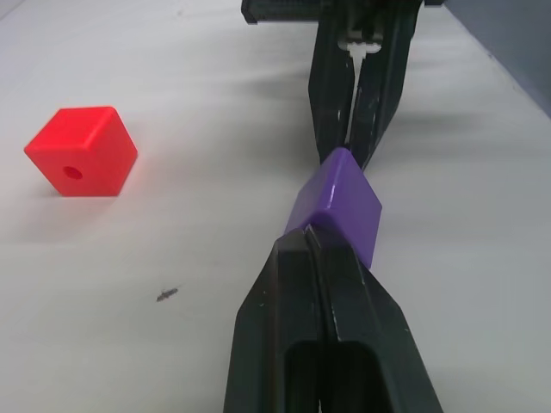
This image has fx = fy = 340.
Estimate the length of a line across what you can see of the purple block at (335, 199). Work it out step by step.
True size: about 2.7 cm
Edges: (304, 186), (379, 217)
Size in pixels = sqrt((379 - 304)^2 + (217 - 186)^2) = 81 px
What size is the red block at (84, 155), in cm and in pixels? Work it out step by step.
True size: about 4.1 cm
Edges: (54, 186), (120, 120)
Size in pixels = sqrt((120 - 54)^2 + (186 - 120)^2) = 93 px
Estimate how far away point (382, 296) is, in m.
0.07
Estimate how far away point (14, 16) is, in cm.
33.2
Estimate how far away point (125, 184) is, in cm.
15.7
